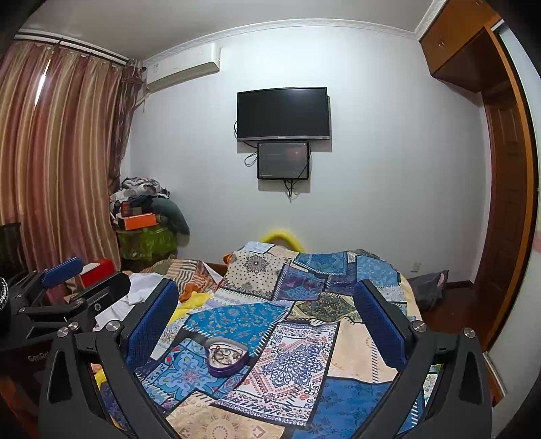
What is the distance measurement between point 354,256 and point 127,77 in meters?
2.727

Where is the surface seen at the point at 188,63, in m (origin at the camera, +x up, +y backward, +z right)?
(1.509, -1.448, -0.709)

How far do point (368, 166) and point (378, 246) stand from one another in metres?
0.652

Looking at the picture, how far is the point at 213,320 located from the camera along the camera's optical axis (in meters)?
0.504

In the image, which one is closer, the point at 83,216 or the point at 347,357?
the point at 347,357

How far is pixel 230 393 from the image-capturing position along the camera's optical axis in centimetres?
26.9

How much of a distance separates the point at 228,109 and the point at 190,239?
1.268 metres

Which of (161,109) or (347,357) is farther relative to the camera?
(161,109)

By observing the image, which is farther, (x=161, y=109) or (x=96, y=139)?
(x=161, y=109)

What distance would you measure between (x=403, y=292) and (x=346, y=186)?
1.032m

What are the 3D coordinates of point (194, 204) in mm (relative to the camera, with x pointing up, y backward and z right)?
(175, -1857, -638)

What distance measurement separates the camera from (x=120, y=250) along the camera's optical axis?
63.68 inches

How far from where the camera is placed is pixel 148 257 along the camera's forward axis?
1532mm

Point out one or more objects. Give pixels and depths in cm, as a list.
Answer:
- heart dish (225, 358): 37.4 cm

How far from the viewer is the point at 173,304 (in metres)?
0.102

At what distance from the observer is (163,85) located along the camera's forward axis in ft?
5.562

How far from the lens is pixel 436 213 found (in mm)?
1341

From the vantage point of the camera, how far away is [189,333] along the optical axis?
18.20 inches
